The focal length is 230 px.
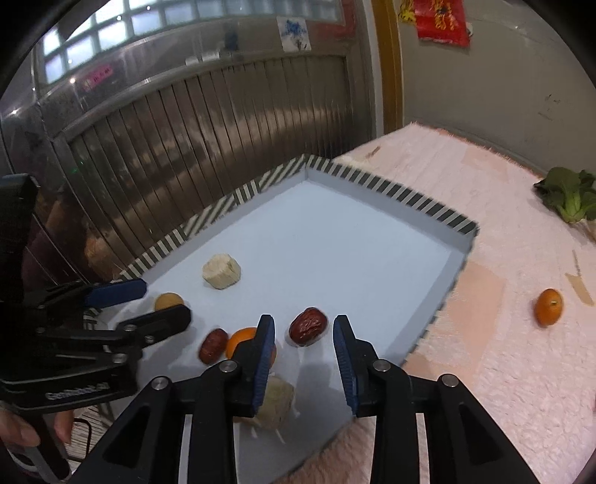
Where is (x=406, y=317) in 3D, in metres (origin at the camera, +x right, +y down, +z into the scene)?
(0.078, 0.039, 0.152)

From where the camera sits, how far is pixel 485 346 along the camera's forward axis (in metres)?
0.122

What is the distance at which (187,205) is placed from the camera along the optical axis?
13.91 inches

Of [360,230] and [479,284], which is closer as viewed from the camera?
[479,284]

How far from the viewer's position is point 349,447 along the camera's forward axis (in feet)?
0.335

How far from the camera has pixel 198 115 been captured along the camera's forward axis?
0.926 feet

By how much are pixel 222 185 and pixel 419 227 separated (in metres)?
0.334

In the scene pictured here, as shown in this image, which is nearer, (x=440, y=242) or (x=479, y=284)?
(x=479, y=284)

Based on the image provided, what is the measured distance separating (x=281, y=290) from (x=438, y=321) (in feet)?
0.418

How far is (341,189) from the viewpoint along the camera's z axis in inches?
10.32

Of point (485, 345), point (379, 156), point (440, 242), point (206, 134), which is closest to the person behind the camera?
point (485, 345)

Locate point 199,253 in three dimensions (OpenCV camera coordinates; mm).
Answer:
(-109, -12, 234)

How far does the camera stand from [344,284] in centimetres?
18.1

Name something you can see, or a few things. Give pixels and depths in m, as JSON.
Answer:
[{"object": "tray", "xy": [376, 185], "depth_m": 0.223}]

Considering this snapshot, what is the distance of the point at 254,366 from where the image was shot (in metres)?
0.081

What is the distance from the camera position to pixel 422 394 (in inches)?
2.49

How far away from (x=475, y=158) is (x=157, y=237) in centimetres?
61.2

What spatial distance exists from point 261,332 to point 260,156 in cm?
39.5
